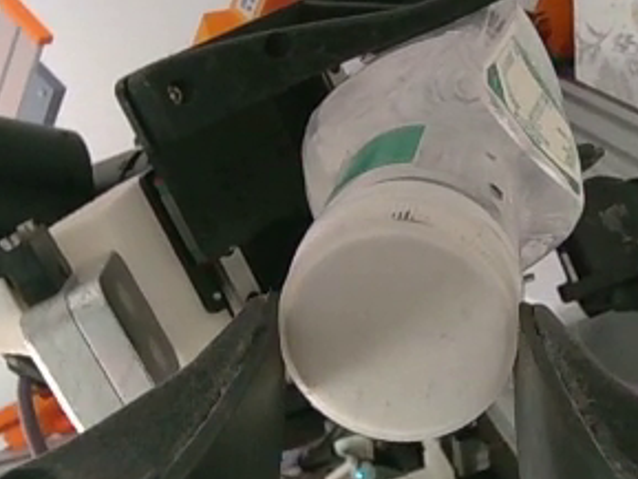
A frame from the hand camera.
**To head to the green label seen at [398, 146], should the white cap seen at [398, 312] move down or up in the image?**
up

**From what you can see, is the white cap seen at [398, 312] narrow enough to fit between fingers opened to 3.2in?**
Yes

